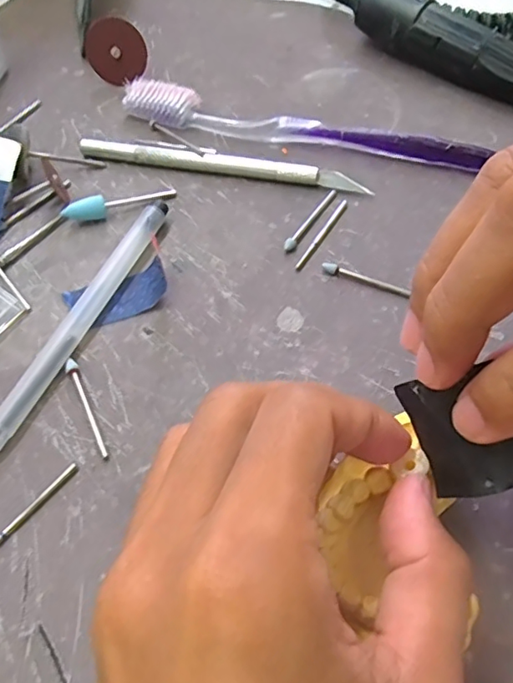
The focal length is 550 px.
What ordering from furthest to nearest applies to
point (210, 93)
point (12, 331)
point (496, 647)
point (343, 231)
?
point (210, 93), point (343, 231), point (12, 331), point (496, 647)

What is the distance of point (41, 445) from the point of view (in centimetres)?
18.8

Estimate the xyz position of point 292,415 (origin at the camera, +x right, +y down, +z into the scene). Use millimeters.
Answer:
(8, 16, 119)

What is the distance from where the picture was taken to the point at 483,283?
0.372ft

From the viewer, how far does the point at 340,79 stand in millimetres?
296

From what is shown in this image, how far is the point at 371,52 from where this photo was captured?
0.997 feet

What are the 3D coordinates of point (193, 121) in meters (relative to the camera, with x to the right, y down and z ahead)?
(-0.031, -0.109, 0.270)

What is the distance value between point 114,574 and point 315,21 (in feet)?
1.06

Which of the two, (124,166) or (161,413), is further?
(124,166)

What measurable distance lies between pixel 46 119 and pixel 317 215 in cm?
15.3

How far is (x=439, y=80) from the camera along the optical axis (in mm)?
289

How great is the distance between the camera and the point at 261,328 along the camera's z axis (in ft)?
0.69

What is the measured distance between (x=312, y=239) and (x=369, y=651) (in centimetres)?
16.2

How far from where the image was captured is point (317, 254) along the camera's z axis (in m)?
0.23

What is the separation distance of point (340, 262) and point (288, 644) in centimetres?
16.3

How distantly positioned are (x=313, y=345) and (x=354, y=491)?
7.0cm

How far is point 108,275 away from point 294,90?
151 mm

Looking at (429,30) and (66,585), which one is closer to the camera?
(66,585)

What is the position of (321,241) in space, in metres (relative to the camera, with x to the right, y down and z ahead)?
(0.028, -0.043, 0.233)

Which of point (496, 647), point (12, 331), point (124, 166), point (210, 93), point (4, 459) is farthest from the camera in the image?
point (210, 93)

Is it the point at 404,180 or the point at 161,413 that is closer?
the point at 161,413

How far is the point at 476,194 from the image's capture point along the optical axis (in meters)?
0.13

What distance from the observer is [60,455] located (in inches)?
7.30
